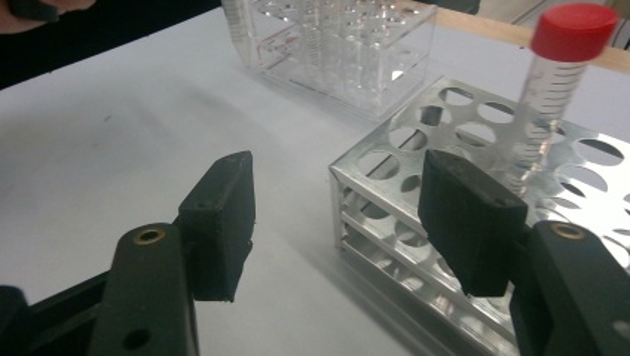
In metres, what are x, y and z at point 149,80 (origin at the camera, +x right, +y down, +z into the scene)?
(-0.187, -0.110, 0.363)

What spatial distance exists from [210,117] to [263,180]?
10.4 centimetres

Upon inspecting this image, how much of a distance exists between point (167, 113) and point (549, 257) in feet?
1.079

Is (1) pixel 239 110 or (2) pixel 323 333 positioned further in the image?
(1) pixel 239 110

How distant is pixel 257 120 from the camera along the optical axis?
0.983 feet

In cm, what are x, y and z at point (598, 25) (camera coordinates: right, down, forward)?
(8.6, -4.6, 9.8)

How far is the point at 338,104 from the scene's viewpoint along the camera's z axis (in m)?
0.307

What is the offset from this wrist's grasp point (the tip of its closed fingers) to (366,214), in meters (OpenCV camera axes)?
(0.018, 0.012, 0.056)

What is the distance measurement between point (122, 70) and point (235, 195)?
38.9cm

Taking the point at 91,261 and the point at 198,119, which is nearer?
the point at 91,261

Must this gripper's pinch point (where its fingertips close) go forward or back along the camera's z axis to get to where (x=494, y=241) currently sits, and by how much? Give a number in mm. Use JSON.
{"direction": "back", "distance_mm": 38}

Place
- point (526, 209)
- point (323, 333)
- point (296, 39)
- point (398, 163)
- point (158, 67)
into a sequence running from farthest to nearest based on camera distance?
point (158, 67), point (296, 39), point (323, 333), point (398, 163), point (526, 209)

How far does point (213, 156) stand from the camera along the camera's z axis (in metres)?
0.270

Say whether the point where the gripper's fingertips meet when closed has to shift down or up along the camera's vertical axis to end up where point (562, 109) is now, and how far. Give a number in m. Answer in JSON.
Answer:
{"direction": "up", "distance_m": 0.032}

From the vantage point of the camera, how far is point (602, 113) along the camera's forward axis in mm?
272

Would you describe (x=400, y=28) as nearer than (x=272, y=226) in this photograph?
No

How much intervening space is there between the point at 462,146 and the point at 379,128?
0.041 m

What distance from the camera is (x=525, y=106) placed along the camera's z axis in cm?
12.5

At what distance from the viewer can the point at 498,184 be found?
0.080 meters

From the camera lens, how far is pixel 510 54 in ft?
1.137

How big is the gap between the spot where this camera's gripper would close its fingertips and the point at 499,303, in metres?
0.075

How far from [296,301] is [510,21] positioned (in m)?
2.330

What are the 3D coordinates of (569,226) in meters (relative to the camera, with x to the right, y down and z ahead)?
(0.056, 0.011, 0.070)

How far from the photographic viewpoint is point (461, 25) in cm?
44.3

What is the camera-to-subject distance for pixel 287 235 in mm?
214

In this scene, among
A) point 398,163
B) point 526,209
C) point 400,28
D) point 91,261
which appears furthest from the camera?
point 400,28

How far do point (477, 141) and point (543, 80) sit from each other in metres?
0.045
